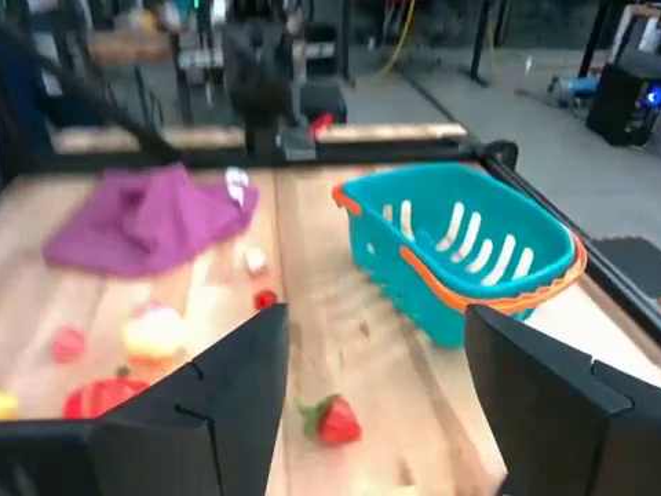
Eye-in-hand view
Which lies at a shorter distance from the camera: the strawberry located at column 336, row 419 or pixel column 244, row 157? Return JSON.
Answer:
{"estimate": "strawberry located at column 336, row 419"}
Which lies at a shorter distance from the camera: pixel column 165, row 382 or pixel column 216, row 174? Return JSON.
Answer:
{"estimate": "pixel column 165, row 382"}
Which lies at a shorter distance from the camera: pixel column 243, row 465 or pixel column 412, row 341? Return JSON.
Answer:
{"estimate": "pixel column 243, row 465"}
Which lies at a shorter distance from the camera: pixel column 581, row 194 or pixel column 541, row 121? Return JSON.
Answer:
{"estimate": "pixel column 581, row 194"}
What distance separates the strawberry located at column 336, row 419 from pixel column 412, row 341? (in inches) Round it. Return JSON.
Answer:
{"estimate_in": 5}
